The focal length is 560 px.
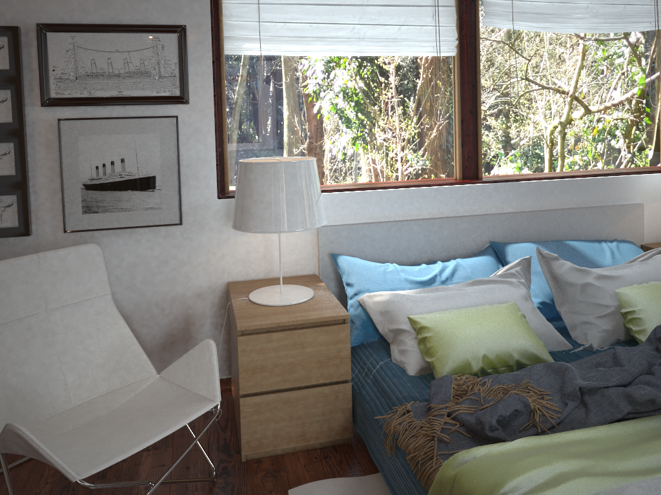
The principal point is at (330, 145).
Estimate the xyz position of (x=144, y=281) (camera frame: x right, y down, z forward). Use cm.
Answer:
(-85, 62, 258)

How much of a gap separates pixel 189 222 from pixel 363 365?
101 cm

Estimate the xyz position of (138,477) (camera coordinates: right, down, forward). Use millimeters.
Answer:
(-688, 1190, 2017)

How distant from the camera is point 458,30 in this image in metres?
3.04

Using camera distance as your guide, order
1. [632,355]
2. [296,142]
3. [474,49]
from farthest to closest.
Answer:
1. [474,49]
2. [296,142]
3. [632,355]

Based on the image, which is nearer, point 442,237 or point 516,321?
point 516,321

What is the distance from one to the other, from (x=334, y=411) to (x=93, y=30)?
1871mm

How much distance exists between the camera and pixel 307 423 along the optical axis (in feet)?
6.98

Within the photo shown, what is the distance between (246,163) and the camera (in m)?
2.27

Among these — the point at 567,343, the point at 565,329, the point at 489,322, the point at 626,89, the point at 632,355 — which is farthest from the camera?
the point at 626,89

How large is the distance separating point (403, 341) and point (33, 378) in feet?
4.37

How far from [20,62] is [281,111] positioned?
117 centimetres

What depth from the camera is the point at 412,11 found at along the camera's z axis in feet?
9.72

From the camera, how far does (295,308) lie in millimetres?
2244

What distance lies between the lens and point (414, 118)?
3016mm

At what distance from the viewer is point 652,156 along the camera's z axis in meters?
3.38

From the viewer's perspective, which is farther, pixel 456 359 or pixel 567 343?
pixel 567 343

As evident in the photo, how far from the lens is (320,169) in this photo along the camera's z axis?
2903mm

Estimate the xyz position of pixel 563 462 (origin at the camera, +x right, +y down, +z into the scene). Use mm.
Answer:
(574, 781, 1386)

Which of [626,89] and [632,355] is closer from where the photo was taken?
[632,355]

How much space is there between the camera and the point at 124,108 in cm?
254

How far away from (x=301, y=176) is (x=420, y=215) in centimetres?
89

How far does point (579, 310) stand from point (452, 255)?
0.66m
